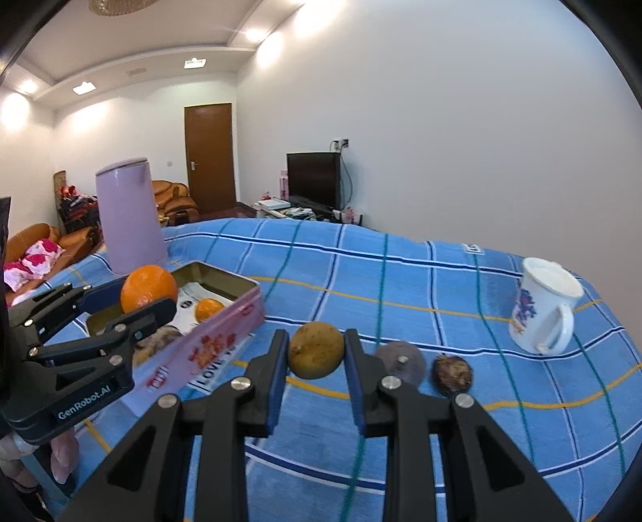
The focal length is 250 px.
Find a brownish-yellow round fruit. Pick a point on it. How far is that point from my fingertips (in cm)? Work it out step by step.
Where the fingertips would meet: pixel (315, 342), depth ≈ 12.9 cm
Brownish-yellow round fruit: pixel (315, 354), depth ≈ 10.1 cm
Ahead = object depth - fingertip depth = 10.1 - 12.9 = -2.8 cm
Right of the fingertips ≈ 0.0 cm
Down from the fingertips ≈ -0.3 cm
Straight-line distance = sqrt(ahead^2 + right^2 + down^2) = sqrt((-2.8)^2 + 0.0^2 + (-0.3)^2) = 2.8 cm
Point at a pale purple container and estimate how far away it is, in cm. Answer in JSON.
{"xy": [135, 243], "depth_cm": 37.7}
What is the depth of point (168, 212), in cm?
303.0
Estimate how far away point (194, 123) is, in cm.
333.1
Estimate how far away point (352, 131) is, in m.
1.61
